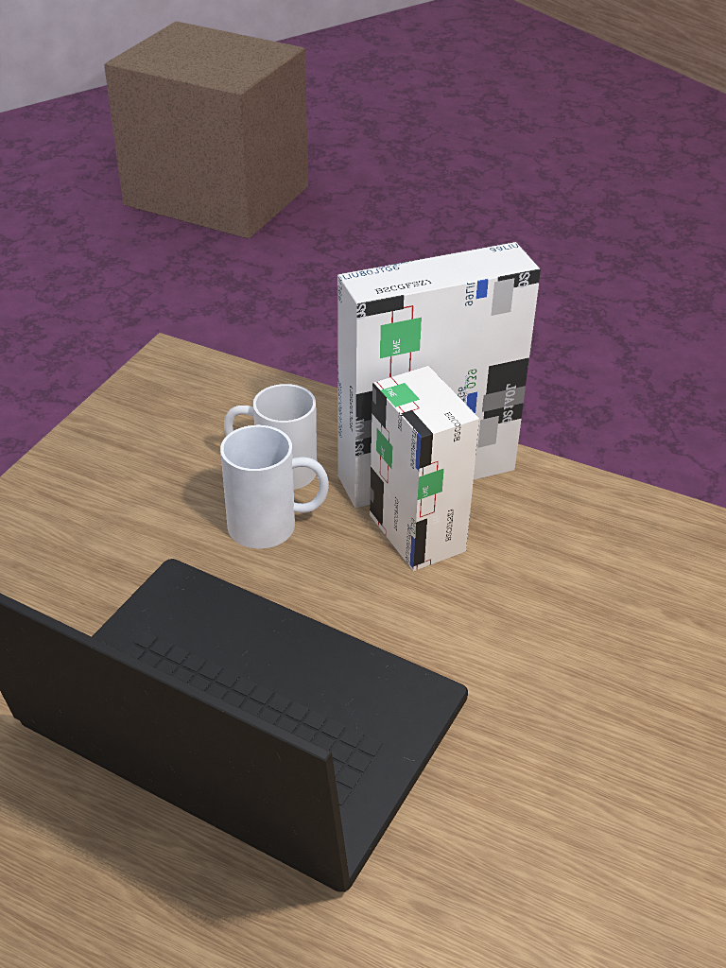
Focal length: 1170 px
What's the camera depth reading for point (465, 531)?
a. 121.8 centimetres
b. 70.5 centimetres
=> a
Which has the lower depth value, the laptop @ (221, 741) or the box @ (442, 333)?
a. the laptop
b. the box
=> a
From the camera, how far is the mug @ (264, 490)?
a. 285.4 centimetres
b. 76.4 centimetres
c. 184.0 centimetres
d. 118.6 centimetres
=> d
